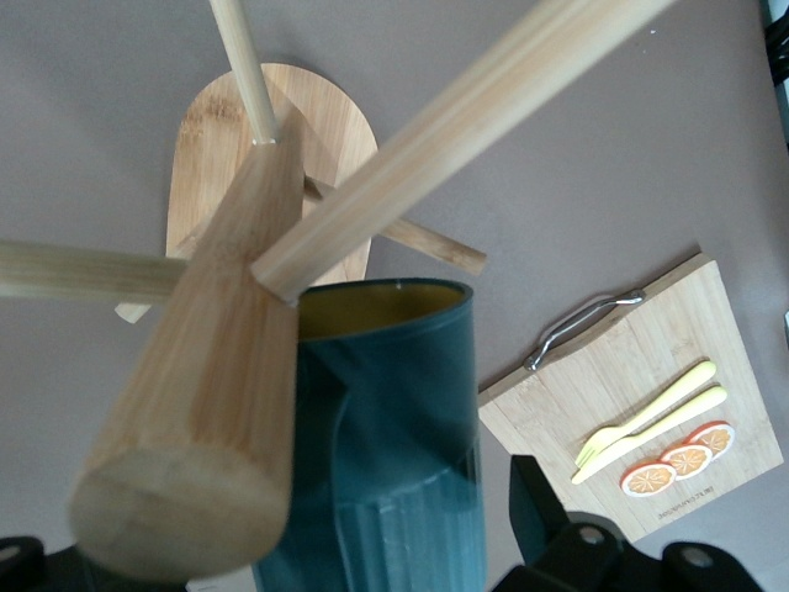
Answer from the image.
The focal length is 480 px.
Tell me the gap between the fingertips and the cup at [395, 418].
7.7 centimetres

